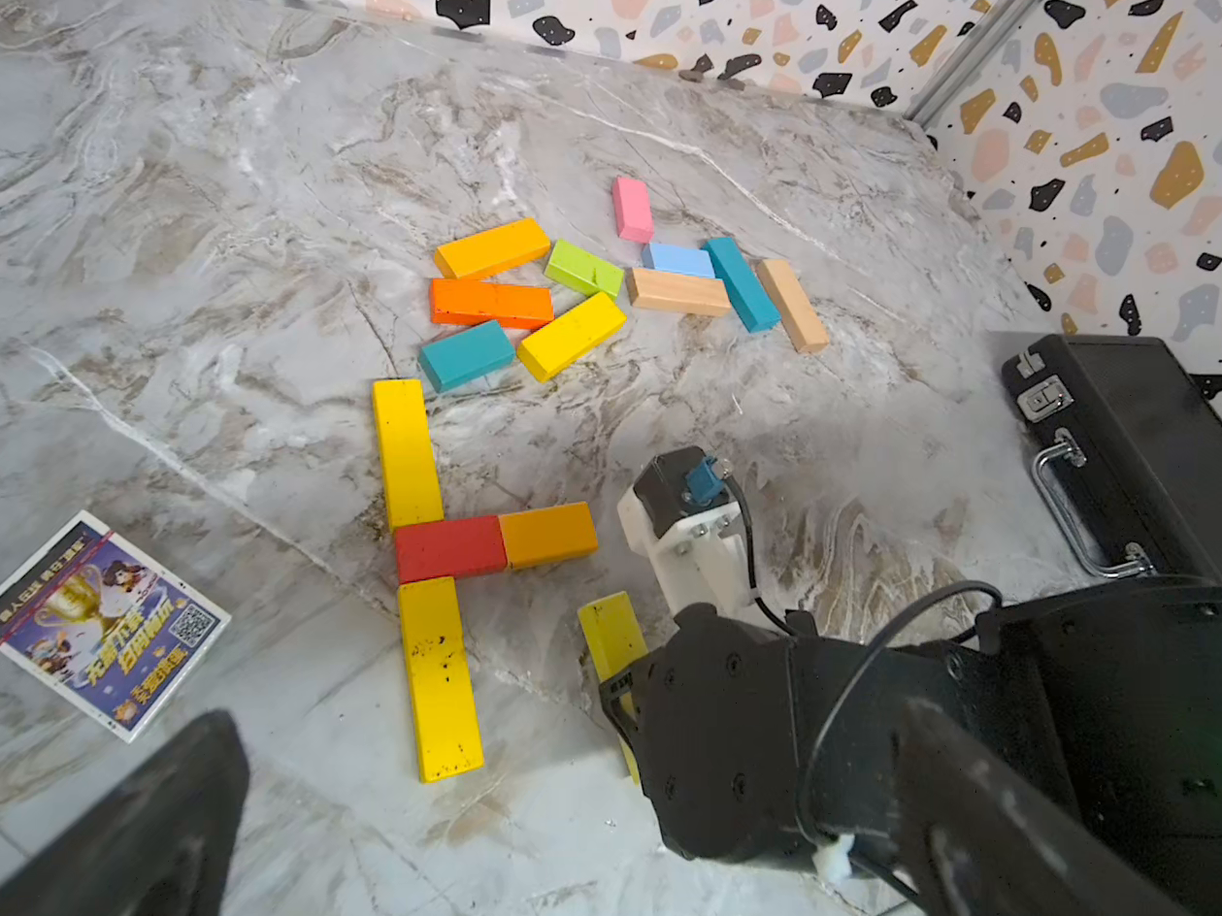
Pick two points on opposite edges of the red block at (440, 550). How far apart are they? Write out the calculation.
Physical size ≈ 6.0 cm
Edge pixels: (396, 555), (503, 543)
Size in the image = √((503 - 396)² + (555 - 543)²) = 108 px
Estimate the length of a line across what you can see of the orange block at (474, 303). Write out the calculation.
Physical size ≈ 8.8 cm
Edge pixels: (431, 300), (553, 309)
Size in the image = √((553 - 431)² + (309 - 300)²) = 122 px
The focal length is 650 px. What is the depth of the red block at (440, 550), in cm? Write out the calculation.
Depth = focal length · physical size / size in the image = 650 · 6.0 / 108 = 36.1 cm
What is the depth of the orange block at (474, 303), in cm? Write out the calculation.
Depth = focal length · physical size / size in the image = 650 · 8.8 / 122 = 46.9 cm
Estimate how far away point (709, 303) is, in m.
0.54
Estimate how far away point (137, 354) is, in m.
0.38
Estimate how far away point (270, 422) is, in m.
0.39
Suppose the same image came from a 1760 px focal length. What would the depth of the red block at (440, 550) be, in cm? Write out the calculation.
Depth = focal length · physical size / size in the image = 1760 · 6.0 / 108 = 97.8 cm
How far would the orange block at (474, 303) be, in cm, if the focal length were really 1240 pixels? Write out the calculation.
Depth = focal length · physical size / size in the image = 1240 · 8.8 / 122 = 89.4 cm
